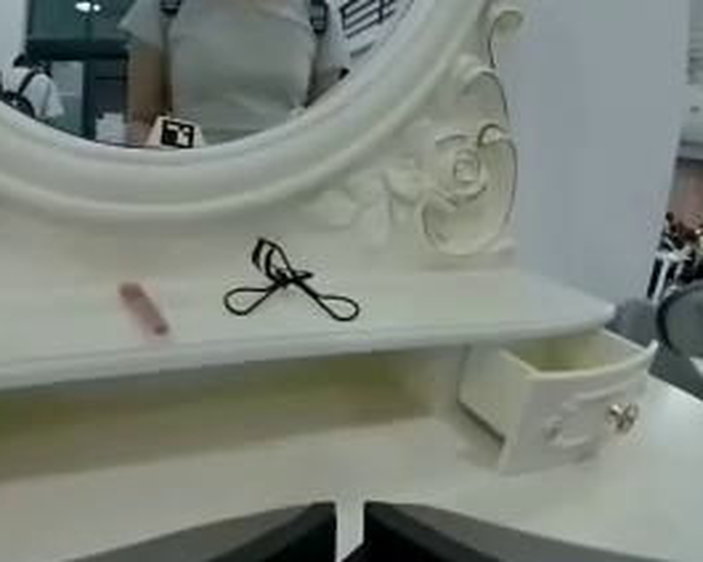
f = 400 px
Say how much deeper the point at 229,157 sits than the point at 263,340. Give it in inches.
Around 2.5 inches

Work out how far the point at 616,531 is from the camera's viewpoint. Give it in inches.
Around 7.4 inches

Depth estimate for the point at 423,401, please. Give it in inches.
Around 12.4 inches

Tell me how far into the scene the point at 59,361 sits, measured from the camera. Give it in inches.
Around 6.4 inches

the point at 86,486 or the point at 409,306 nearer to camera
The point at 86,486

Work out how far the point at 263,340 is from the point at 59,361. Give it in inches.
Around 4.0 inches

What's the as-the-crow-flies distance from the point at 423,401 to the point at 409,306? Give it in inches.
Around 3.5 inches

